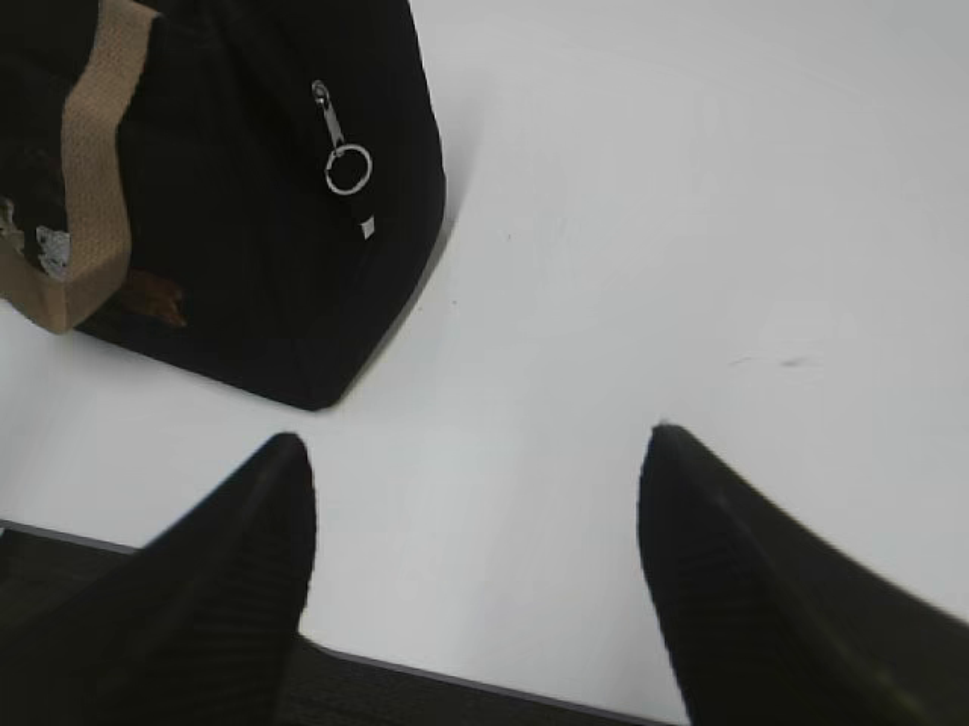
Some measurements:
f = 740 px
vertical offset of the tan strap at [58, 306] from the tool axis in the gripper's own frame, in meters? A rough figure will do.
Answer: The gripper should go 0.06 m down.
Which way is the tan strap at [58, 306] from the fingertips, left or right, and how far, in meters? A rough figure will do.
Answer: 0.20 m left, more or less.
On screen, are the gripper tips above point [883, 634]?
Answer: Yes.
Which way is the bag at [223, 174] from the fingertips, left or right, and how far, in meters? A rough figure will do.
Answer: 0.11 m left, more or less.
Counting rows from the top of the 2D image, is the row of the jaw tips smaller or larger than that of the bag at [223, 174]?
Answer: The row number is larger for the jaw tips.
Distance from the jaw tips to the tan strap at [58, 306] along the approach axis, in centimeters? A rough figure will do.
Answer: The tan strap at [58, 306]: 24 cm.
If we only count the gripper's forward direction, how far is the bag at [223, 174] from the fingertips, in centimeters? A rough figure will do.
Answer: About 22 cm along the axis.
